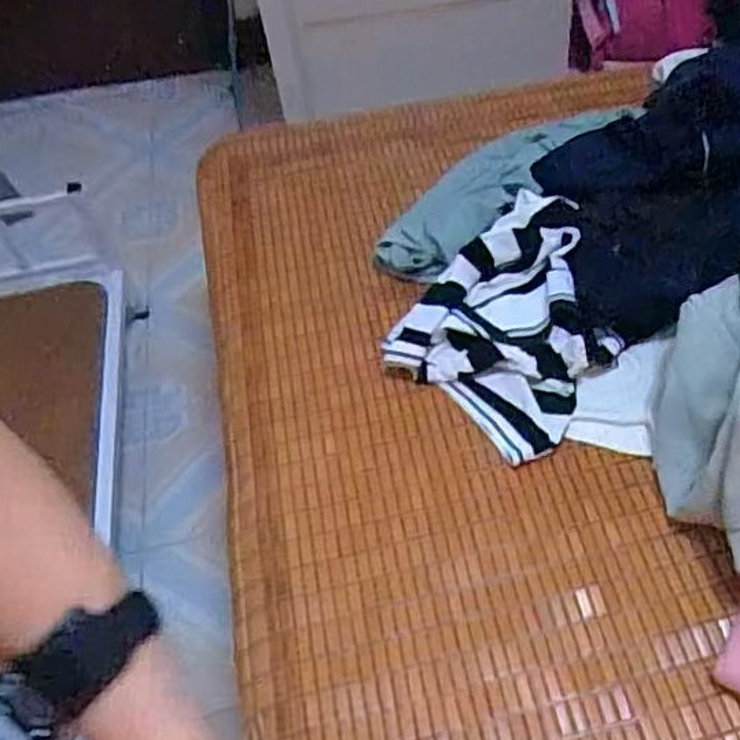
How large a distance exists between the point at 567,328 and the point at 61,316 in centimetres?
102.2

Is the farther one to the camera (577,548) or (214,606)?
(214,606)

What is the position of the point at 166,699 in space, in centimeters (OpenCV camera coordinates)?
(-8.7, 14.3, 37.3)

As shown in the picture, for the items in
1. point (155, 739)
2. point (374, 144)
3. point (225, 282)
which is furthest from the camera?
point (374, 144)

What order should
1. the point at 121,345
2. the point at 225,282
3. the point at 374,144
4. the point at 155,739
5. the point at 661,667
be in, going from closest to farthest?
1. the point at 155,739
2. the point at 661,667
3. the point at 225,282
4. the point at 374,144
5. the point at 121,345

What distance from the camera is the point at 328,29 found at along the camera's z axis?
6.603 ft

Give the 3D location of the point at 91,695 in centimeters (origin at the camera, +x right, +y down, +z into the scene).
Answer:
(-12.0, 14.1, 37.6)

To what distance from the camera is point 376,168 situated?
4.233ft

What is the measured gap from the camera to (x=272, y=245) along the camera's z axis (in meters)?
1.231

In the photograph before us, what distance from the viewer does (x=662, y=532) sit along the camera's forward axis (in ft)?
2.765

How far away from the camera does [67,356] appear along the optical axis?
1500 mm

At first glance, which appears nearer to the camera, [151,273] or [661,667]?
[661,667]

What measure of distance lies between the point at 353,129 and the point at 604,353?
0.631 meters

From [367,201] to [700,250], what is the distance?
1.704 ft

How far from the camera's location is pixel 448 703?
2.526 ft

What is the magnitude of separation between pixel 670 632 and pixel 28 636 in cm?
62.0

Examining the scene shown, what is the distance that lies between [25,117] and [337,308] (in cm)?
157.2

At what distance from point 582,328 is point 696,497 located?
26.0 cm

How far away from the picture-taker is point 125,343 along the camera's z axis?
1.786m

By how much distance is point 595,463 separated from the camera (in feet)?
2.972

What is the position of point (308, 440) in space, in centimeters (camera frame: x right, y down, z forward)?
(-7.1, 8.2, 97.3)

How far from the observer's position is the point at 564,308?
1008mm

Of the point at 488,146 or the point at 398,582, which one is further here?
the point at 488,146
